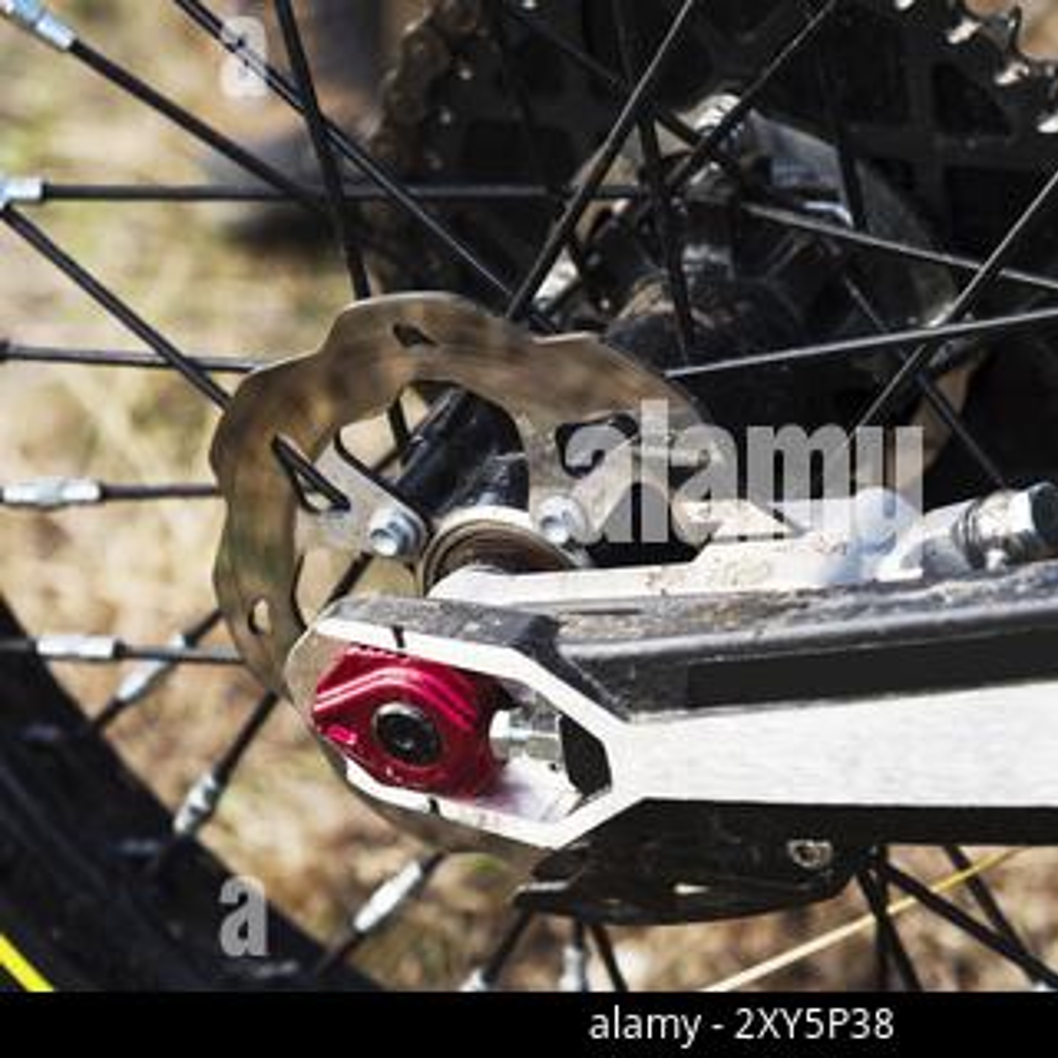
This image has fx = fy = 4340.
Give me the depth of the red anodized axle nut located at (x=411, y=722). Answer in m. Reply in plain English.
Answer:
Around 1.59 meters.
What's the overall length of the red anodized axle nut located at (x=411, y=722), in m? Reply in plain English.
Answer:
My estimate is 0.07 meters.
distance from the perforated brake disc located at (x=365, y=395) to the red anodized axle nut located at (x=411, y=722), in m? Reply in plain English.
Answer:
It's about 0.13 meters.
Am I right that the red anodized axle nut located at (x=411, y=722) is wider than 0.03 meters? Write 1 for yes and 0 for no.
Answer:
1
